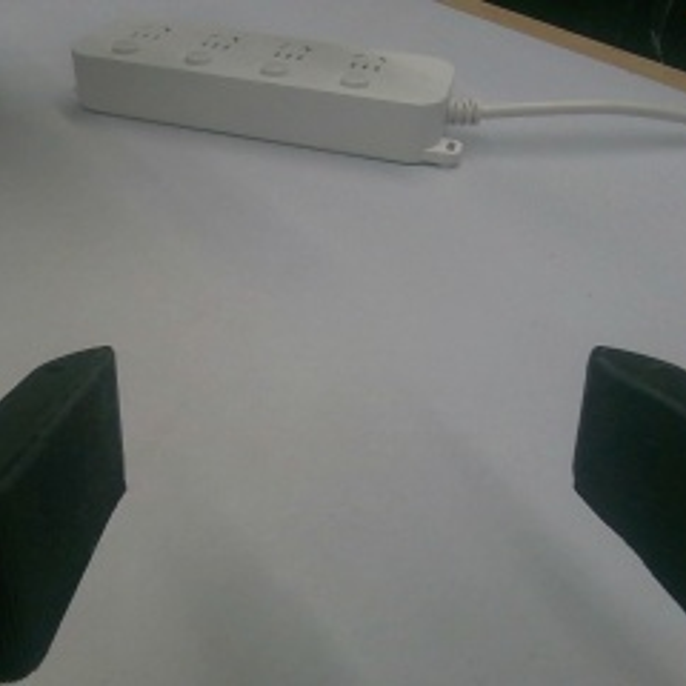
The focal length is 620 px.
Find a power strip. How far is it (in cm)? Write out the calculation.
Position in the image: (298, 92)
Edge pixels: (74, 61), (448, 114)
Span in the image = √((448 − 74)² + (114 − 61)²) = 378 px
Actual span ≈ 19.3 cm
Depth = focal length × actual span / span in the image = 620 × 19.3 / 378 = 31.7 cm
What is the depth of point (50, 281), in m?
0.23
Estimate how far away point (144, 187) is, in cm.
28.4
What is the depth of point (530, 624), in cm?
14.5
